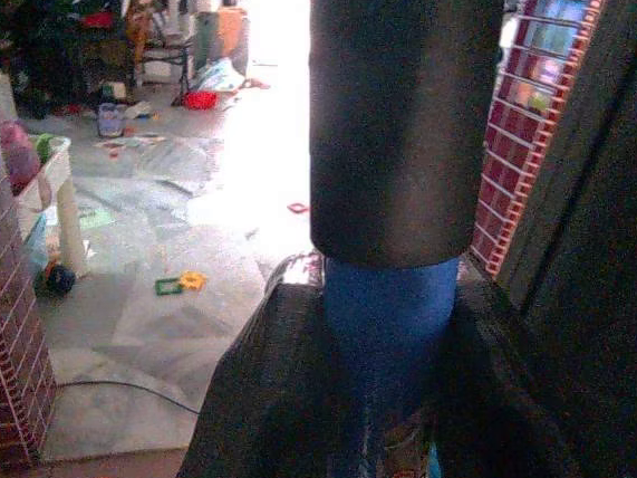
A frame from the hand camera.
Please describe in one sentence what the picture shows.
The picture shows a large black and blue cylindrical object in the foreground, with a brightly lit room behind it whose grey, marble-like floor is scattered with small colourful items.
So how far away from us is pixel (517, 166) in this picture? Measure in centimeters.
84.7
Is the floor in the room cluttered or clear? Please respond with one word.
Cluttered
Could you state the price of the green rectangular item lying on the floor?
The photo cannot show its price.
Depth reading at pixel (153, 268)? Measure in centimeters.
144.6
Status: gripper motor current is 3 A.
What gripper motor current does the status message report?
It reports 3 A.
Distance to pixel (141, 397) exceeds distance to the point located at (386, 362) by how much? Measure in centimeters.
96.1
